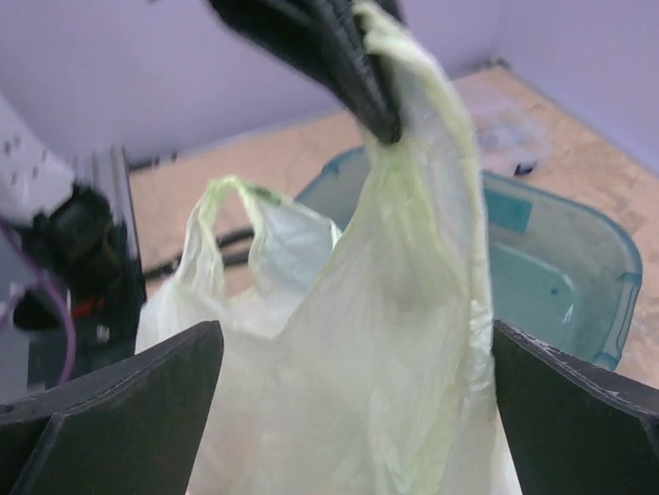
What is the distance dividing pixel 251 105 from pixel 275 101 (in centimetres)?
4.3

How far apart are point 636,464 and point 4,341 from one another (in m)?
0.632

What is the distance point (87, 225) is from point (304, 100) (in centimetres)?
47.5

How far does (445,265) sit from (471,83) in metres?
0.785

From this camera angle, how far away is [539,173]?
63.5cm

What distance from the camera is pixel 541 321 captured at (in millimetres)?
477

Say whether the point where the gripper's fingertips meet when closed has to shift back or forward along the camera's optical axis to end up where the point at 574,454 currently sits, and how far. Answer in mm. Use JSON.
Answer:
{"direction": "back", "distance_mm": 64}

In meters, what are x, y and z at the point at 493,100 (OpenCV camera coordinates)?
(0.275, -0.245, 0.732)

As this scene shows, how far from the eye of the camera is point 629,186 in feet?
1.976

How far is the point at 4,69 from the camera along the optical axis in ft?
2.098

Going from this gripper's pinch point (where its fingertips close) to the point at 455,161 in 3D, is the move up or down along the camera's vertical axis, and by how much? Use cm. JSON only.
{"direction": "up", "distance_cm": 5.1}

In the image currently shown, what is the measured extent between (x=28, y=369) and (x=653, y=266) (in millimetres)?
725

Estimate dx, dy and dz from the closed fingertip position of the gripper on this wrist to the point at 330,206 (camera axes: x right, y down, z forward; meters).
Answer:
(-0.006, -0.079, 0.421)

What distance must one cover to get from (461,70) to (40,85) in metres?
0.741

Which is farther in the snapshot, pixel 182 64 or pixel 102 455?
pixel 182 64

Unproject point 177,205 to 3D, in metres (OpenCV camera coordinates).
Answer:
(-0.222, -0.061, 0.672)

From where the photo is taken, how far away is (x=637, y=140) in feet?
2.133

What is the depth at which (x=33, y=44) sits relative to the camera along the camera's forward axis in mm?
631

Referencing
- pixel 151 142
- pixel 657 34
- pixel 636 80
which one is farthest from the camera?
pixel 151 142

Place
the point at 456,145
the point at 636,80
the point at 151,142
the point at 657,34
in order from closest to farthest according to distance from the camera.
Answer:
the point at 456,145
the point at 657,34
the point at 636,80
the point at 151,142

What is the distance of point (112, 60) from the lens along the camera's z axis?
0.677 meters

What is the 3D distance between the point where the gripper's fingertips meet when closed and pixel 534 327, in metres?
0.397

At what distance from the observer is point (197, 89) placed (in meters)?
0.750

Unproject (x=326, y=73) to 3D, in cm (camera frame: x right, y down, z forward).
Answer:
(-0.1, -5.0, 12.9)

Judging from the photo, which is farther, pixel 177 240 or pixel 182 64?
pixel 182 64

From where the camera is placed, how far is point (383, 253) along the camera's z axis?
6.34 inches
